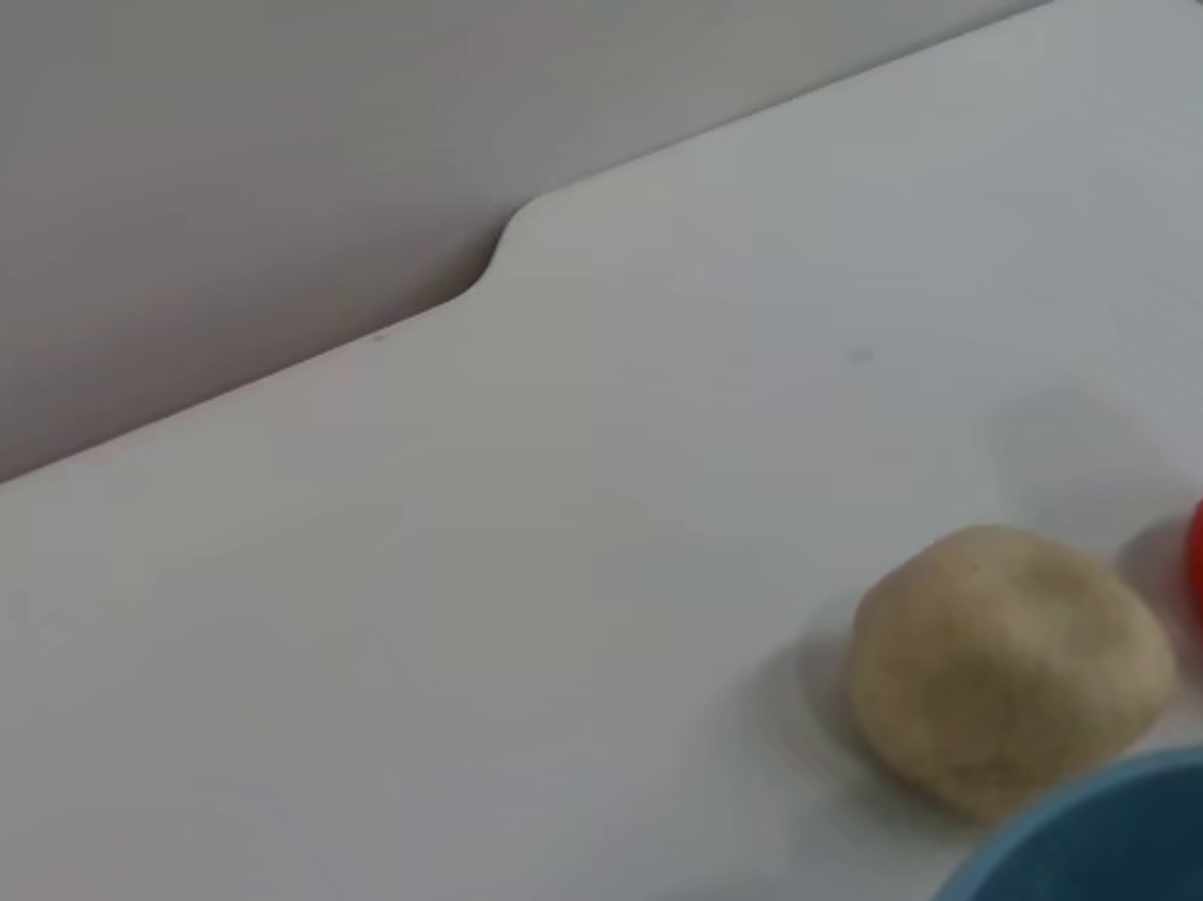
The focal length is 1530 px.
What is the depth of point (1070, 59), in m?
0.590
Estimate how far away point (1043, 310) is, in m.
0.466
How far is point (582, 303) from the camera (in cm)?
42.8
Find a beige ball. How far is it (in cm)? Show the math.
Pixel: (1007, 663)
Endpoints: (870, 753), (1125, 583)
Size in the image = sqrt((1125 - 870)**2 + (753 - 583)**2) = 306 px
True size ~ 6.1 cm
Distance from the camera = focal length * true size / size in the image = 1530 * 6.1 / 306 = 30.5 cm
